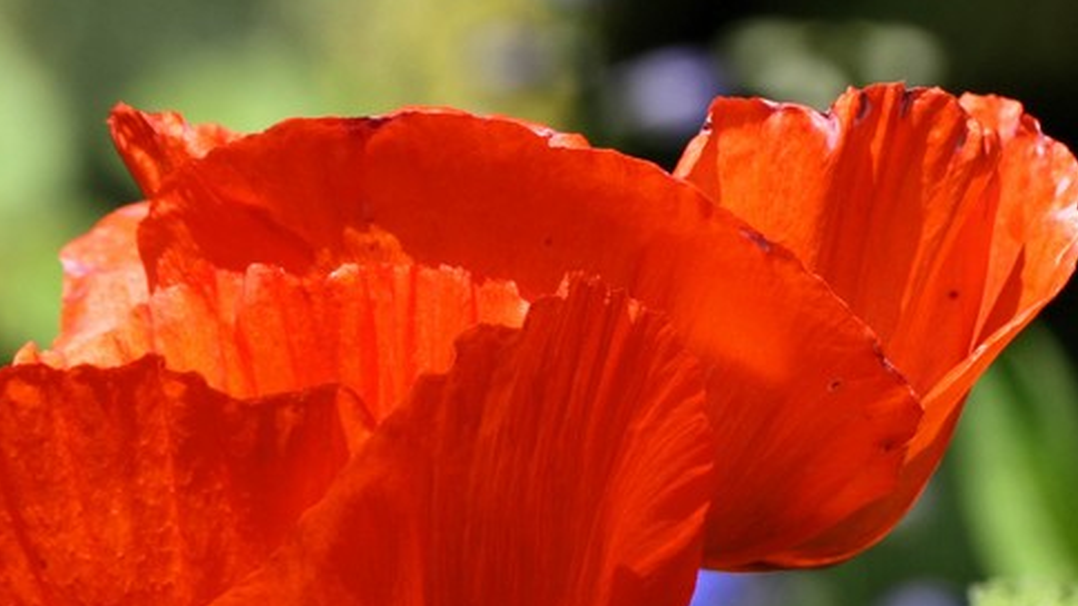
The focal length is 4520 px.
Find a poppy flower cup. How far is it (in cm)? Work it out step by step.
Location: (711, 248)
Edge pixels: (70, 248), (1032, 310)
Apparent size = √((1032 − 70)² + (310 − 248)²) = 964 px
Actual size ≈ 12.2 cm
Depth = focal length × actual size / apparent size = 4520 × 12.2 / 964 = 57.2 cm
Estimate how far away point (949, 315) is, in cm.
59.0
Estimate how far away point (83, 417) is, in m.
0.525
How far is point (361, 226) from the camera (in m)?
0.565
